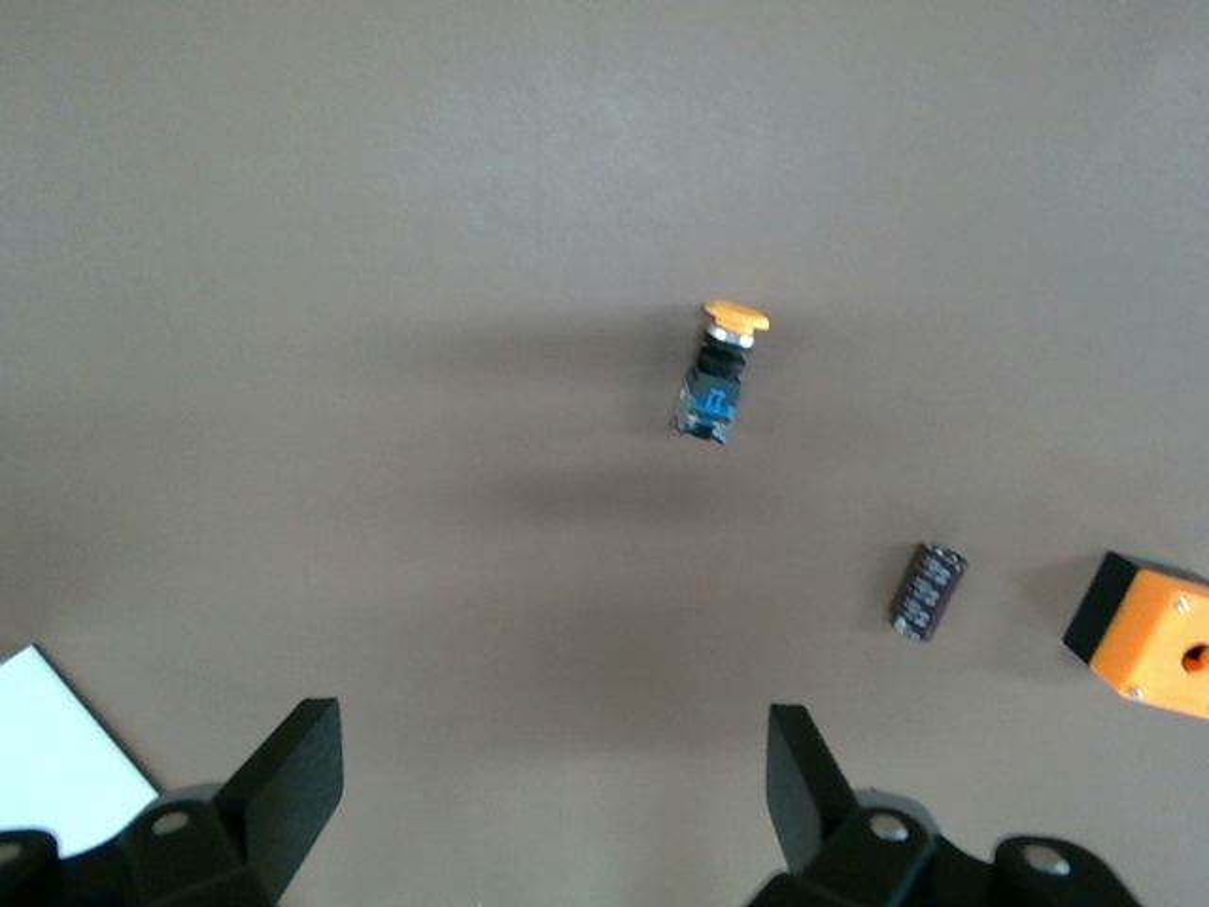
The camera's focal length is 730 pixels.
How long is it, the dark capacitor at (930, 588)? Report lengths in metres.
~0.065 m
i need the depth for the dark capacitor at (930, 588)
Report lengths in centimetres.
~48.6 cm
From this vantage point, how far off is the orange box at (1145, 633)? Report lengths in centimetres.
~45.7 cm
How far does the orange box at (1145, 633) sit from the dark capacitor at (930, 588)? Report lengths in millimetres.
~130 mm
